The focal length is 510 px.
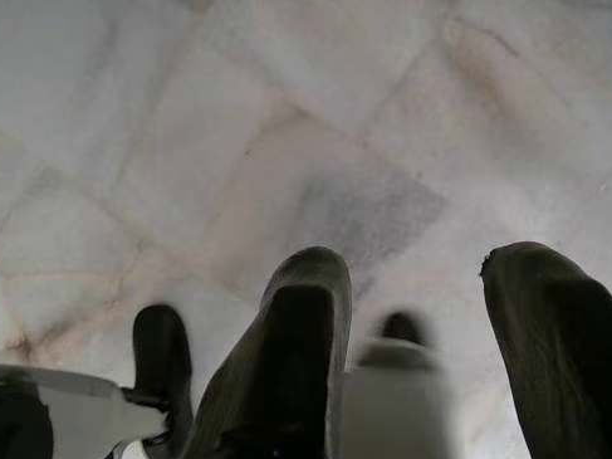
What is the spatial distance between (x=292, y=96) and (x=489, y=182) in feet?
0.919

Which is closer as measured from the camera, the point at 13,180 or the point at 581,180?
the point at 581,180

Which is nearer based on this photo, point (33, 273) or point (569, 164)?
point (569, 164)

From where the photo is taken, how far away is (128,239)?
0.704 m

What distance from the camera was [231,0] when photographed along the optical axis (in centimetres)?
69.2

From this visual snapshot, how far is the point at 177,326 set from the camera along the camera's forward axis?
0.676m

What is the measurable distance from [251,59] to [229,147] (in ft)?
0.402

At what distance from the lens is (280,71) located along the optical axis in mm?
677

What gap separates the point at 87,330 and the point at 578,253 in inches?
25.46

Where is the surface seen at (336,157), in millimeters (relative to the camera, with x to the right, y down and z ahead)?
(40, -93, 661)

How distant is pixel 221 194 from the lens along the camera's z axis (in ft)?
2.245

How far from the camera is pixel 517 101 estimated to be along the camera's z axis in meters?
0.624

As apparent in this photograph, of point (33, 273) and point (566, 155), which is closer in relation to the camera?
point (566, 155)

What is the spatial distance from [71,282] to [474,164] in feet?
1.838

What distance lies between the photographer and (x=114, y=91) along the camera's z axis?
71.7 cm

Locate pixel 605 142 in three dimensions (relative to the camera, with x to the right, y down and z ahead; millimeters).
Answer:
(373, -108, 603)

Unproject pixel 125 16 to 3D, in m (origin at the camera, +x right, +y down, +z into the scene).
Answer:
(-0.251, -0.296, 0.719)

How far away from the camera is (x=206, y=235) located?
685 mm

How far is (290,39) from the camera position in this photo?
2.217 feet

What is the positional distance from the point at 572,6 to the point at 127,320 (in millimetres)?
708

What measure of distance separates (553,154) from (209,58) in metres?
0.470
